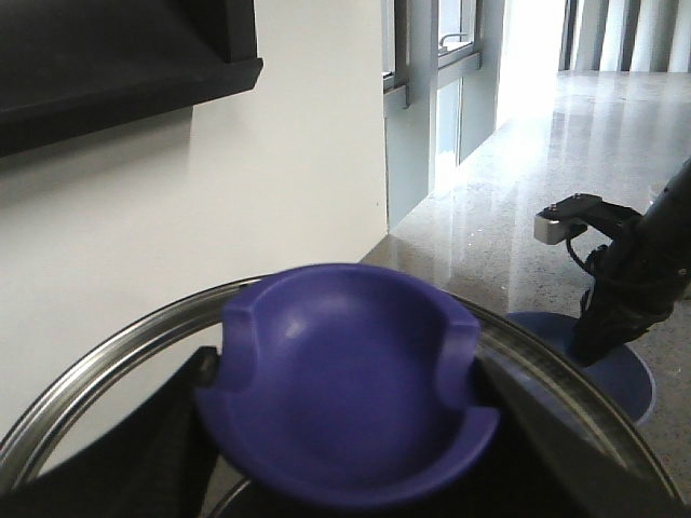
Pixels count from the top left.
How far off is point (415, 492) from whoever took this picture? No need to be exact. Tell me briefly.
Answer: Roughly 8 cm.
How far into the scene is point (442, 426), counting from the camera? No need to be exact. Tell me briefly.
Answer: Its depth is about 10 cm.
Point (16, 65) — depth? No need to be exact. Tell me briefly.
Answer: Roughly 28 cm.
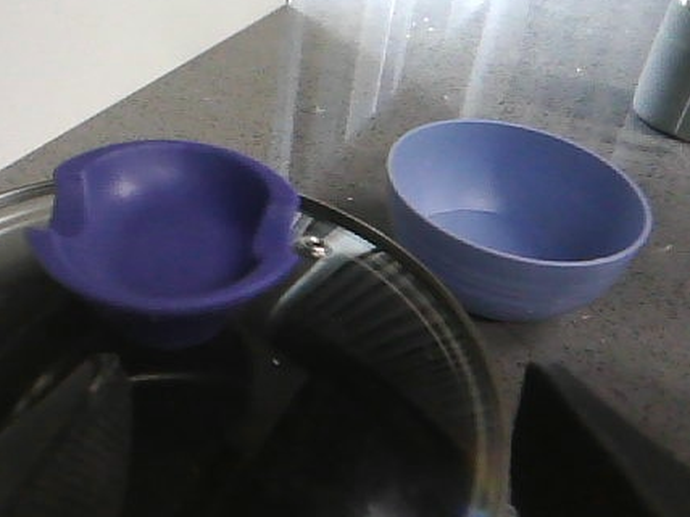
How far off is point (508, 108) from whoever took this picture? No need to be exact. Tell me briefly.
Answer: Roughly 69 cm.
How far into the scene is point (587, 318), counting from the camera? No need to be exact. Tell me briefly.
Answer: Its depth is about 48 cm.
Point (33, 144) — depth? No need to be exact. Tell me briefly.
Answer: Roughly 52 cm.
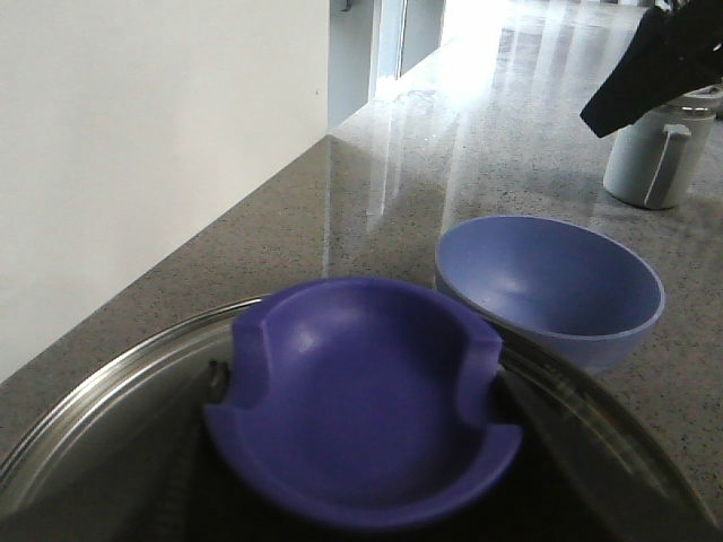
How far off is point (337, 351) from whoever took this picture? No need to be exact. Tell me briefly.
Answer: Roughly 12 cm.
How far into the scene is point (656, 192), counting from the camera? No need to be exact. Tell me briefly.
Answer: Its depth is about 61 cm.
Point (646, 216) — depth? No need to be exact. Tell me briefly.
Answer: Roughly 61 cm.
